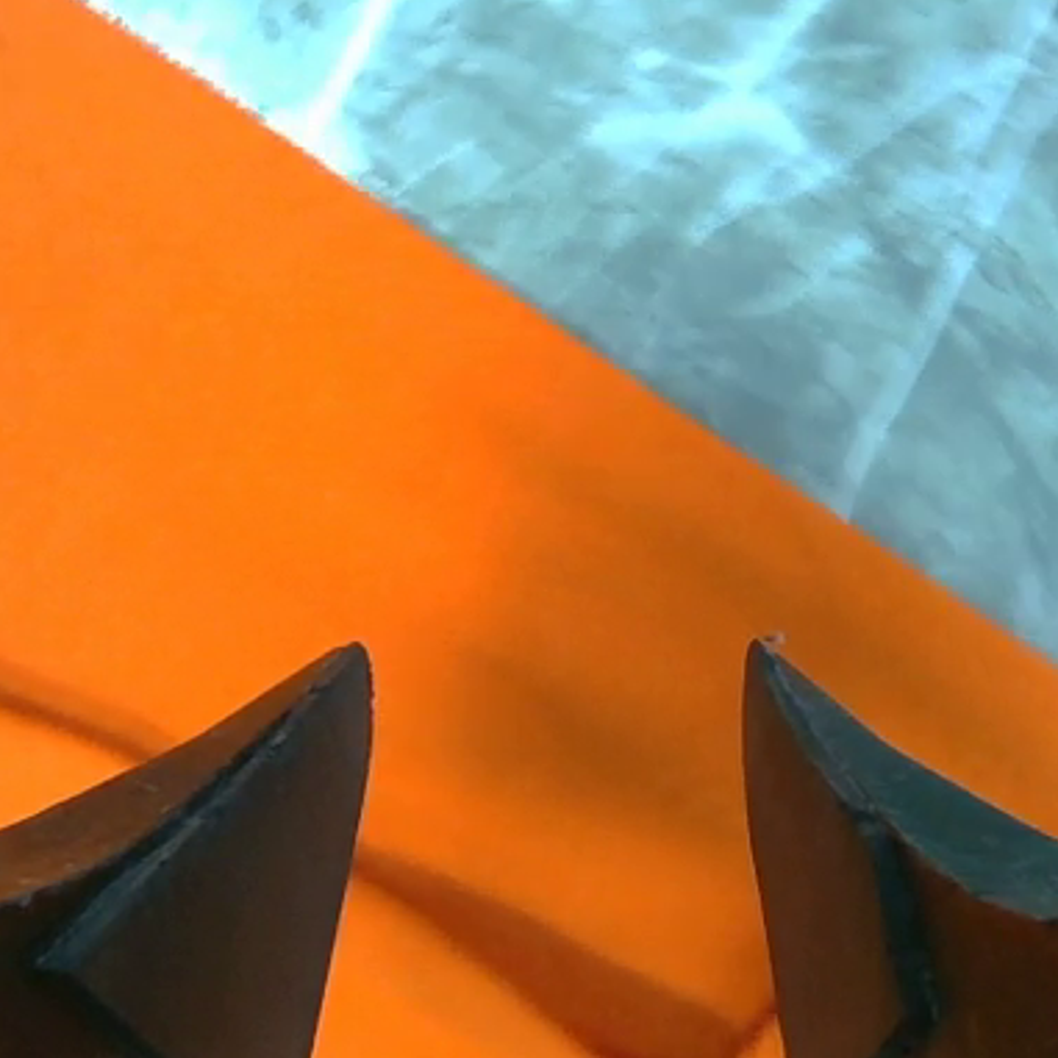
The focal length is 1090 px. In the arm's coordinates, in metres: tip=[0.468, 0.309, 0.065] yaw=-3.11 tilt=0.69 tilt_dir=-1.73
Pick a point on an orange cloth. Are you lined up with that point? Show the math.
Orange cloth: at (84, 415)
Going straight down, the gripper lands at: (527, 603)
Offset right in the picture ≈ -0.070 m
Offset up in the picture ≈ 0.033 m
Picture right, in the arm's axes = (cos(yaw), sin(yaw)) = (cos(-3.11), sin(-3.11)) = (-1.000, -0.032)
Picture up, in the arm's axes = (-sin(yaw), cos(yaw)) = (0.032, -1.000)
Move = offset right · picture right + offset up · picture up = -0.070 · (-1.000, -0.032) + 0.033 · (0.032, -1.000) = (0.071, -0.031) m
Goal = tip + move = (0.468, 0.309) + (0.071, -0.031) = (0.539, 0.278) m
Length of the move = √(0.071² + (-0.031)²) = 0.077 m
Lined up (within 0.02 m)? 0.077 ≥ 0.02, so no
